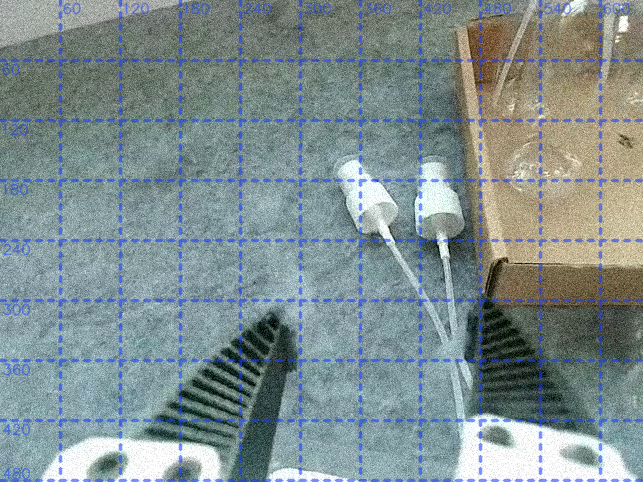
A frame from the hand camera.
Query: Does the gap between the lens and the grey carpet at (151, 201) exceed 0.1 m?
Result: yes
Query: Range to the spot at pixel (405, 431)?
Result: 0.183 m
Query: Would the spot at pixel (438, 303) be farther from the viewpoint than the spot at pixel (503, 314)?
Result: yes
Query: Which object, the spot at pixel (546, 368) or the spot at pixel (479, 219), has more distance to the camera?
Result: the spot at pixel (479, 219)
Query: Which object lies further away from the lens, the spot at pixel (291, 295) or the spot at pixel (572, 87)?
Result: the spot at pixel (572, 87)
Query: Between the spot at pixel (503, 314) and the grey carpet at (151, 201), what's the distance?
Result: 0.222 m
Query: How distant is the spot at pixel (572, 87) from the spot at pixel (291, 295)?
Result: 0.201 m
